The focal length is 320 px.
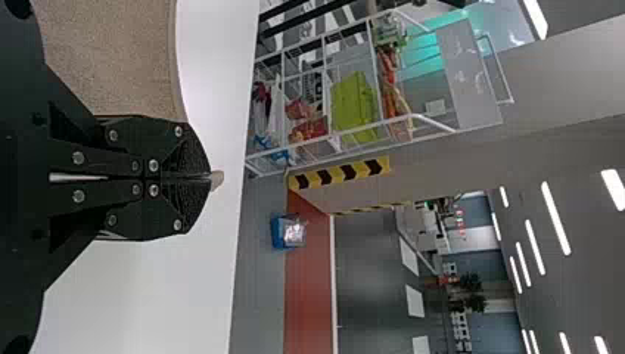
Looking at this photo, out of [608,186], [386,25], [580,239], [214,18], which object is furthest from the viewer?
[580,239]

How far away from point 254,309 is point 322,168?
41.74 inches

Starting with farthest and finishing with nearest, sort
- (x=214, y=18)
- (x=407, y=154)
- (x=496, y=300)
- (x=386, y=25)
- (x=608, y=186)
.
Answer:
(x=496, y=300) → (x=608, y=186) → (x=407, y=154) → (x=386, y=25) → (x=214, y=18)

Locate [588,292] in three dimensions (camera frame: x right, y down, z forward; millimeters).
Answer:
(3907, 1686, 4568)

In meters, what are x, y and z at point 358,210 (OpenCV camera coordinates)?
(0.392, 0.326, 3.027)

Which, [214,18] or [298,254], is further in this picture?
[298,254]

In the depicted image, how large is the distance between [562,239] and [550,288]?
2097mm

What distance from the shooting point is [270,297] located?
6.546 feet

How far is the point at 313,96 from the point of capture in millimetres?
2721

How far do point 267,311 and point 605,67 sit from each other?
2455 millimetres

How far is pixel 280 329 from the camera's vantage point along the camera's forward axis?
203.0cm

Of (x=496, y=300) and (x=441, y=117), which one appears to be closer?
(x=441, y=117)

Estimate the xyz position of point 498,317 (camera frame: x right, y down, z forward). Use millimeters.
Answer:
(6985, 5471, 12202)

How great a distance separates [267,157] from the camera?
6.022 ft

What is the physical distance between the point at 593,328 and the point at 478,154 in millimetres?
4596

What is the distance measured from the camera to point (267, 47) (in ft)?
8.487

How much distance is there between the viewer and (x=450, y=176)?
7.736 ft

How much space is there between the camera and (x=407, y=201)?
9.133 feet

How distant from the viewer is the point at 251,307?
1.804 metres

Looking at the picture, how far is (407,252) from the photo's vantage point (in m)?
7.196

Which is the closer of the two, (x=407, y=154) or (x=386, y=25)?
(x=386, y=25)

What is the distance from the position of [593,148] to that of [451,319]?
42.184ft

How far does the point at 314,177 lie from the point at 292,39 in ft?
5.267
